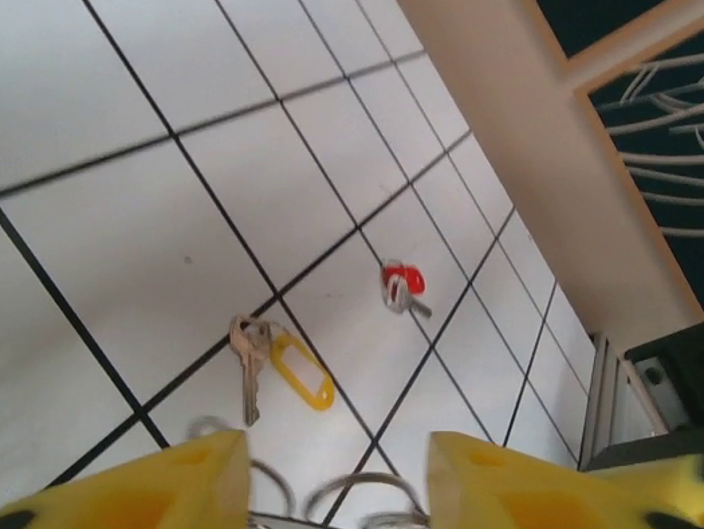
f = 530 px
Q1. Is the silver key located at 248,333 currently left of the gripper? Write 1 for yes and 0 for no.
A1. 1

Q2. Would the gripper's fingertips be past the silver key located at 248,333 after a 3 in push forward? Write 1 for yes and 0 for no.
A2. 0

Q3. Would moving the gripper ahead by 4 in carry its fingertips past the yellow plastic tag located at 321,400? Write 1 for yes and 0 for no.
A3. 0

